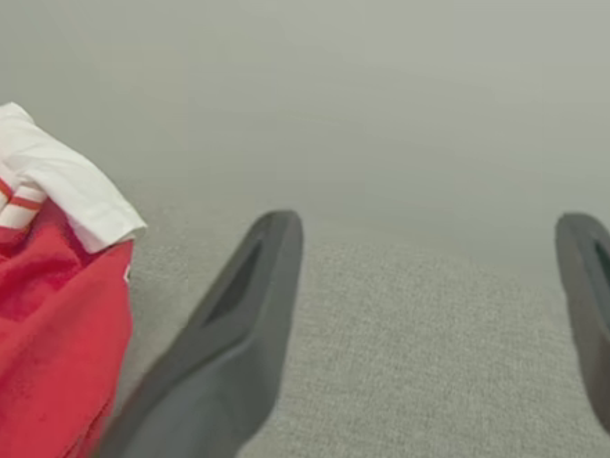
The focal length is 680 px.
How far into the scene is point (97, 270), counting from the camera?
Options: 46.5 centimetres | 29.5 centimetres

29.5 centimetres

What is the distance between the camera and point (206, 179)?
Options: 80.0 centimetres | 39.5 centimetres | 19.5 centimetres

80.0 centimetres

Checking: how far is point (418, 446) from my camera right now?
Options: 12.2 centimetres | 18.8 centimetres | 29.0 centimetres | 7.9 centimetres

29.0 centimetres

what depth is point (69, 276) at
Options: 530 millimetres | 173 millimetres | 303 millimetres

303 millimetres

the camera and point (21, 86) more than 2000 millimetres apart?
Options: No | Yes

No

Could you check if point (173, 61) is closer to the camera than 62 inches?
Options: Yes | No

Yes

